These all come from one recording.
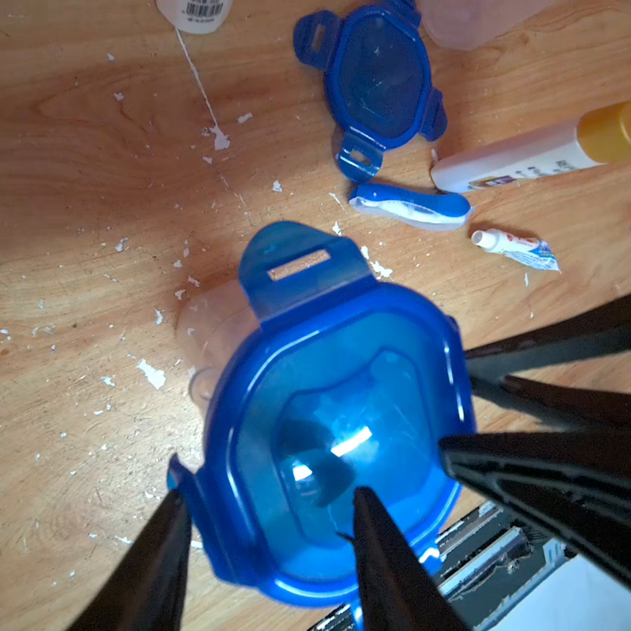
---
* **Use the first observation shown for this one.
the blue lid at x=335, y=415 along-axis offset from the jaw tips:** 11mm
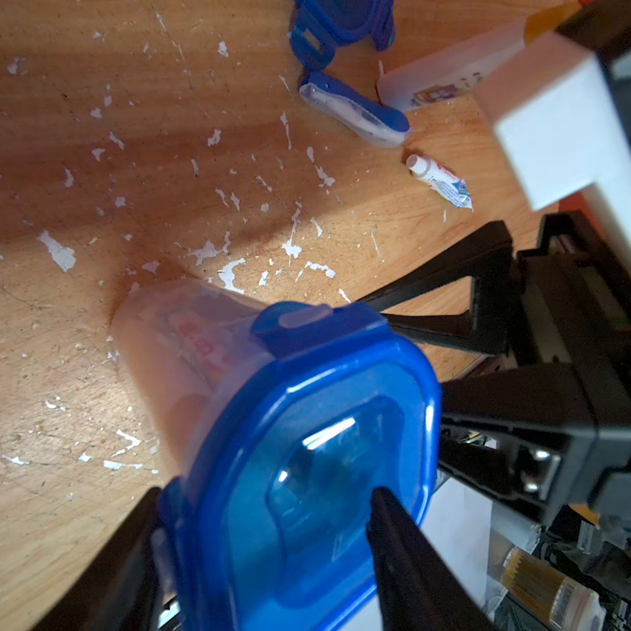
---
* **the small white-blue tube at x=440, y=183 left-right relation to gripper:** right
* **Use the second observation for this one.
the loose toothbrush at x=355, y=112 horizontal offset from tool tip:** 58mm to the right
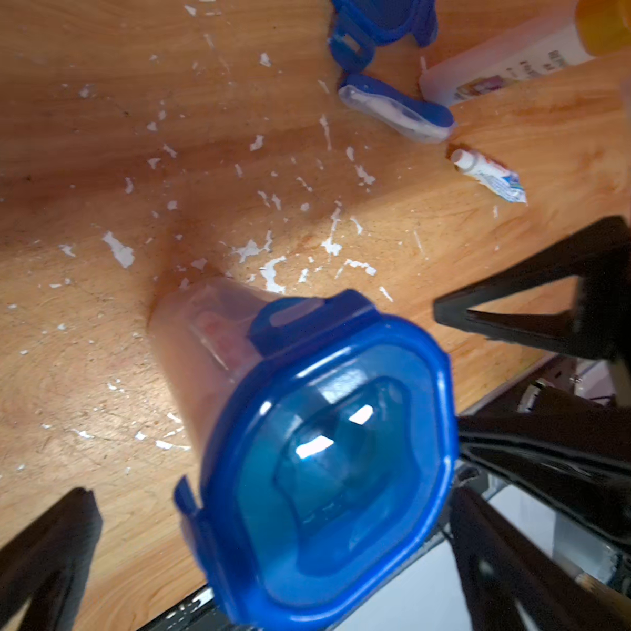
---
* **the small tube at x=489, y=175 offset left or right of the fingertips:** 185mm to the right
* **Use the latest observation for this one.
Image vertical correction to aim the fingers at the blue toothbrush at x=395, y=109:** up
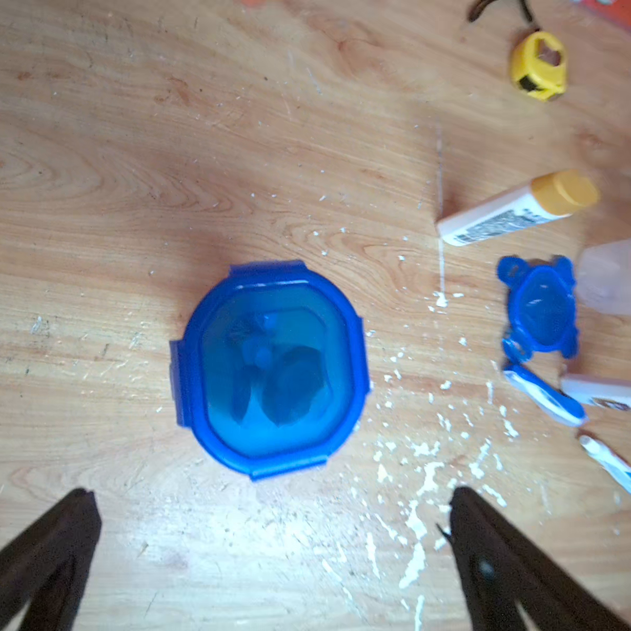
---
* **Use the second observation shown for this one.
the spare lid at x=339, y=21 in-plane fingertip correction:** 44mm to the right, 139mm up
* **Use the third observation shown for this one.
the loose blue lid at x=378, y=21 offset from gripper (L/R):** 71mm to the right
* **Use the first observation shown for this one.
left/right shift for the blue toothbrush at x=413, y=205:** 101mm to the right
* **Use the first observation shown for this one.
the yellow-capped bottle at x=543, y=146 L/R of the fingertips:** right
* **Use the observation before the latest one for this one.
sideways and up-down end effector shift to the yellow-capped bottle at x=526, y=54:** 148mm to the right, 117mm up
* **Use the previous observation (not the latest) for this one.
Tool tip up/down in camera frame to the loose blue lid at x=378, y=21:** up
